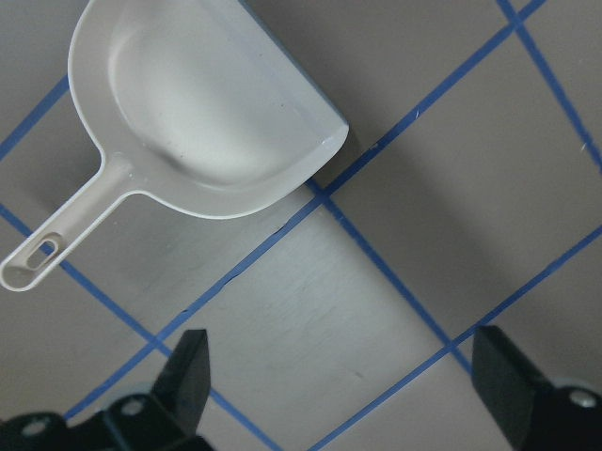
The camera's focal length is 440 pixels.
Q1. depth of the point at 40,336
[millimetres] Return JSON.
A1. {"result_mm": 467}

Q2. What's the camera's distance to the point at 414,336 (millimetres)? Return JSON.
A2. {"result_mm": 503}

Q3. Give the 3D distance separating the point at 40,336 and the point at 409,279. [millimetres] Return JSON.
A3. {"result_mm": 400}

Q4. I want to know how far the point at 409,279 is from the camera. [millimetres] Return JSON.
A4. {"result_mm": 481}

